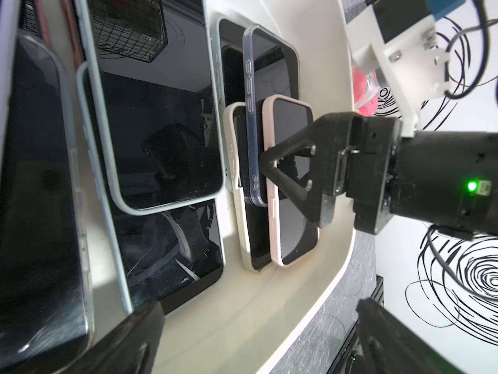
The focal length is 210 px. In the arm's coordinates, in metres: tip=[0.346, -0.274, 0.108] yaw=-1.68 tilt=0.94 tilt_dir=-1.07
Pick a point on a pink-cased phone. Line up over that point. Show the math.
Pink-cased phone: pixel (269, 102)
Where the gripper would land: (180, 269)
Error right in the image ~ 0.071 m
Error up in the image ~ 0.122 m
Image right, in the arm's axes = (cos(yaw), sin(yaw)) = (cos(-1.68), sin(-1.68)) = (-0.109, -0.994)
Image up, in the arm's axes = (-sin(yaw), cos(yaw)) = (0.994, -0.109)
Move = error right * image right + error up * image up = 0.071 * (-0.109, -0.994) + 0.122 * (0.994, -0.109) = (0.114, -0.084) m
Target = tip + move = (0.346, -0.274) + (0.114, -0.084) = (0.460, -0.358) m
Length of the move = sqrt(0.114**2 + (-0.084)**2) = 0.142 m
Lined up before moving (within 0.02 m)? 0.142 >= 0.02, so no
